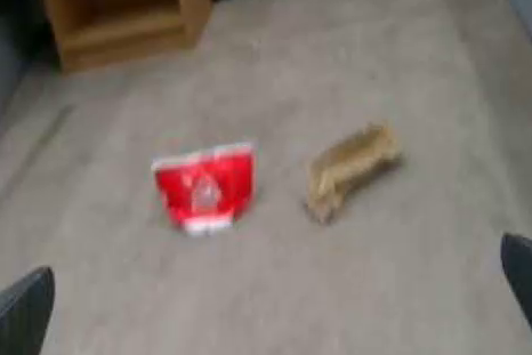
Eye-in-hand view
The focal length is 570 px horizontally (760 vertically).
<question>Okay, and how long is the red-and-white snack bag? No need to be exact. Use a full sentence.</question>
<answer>Measured along its longest side, the red-and-white snack bag is about 6 inches.</answer>
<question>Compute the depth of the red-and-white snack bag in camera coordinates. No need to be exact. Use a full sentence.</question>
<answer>The camera sees the red-and-white snack bag at a depth of 36 inches.</answer>
